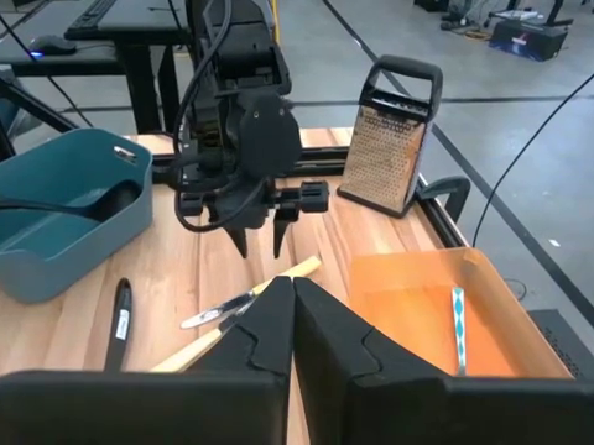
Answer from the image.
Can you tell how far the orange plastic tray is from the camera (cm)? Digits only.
56.2
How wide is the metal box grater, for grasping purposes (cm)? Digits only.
10.8
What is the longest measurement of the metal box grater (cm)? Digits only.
24.7
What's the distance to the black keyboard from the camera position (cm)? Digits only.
113.0
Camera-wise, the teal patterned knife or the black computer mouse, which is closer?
teal patterned knife
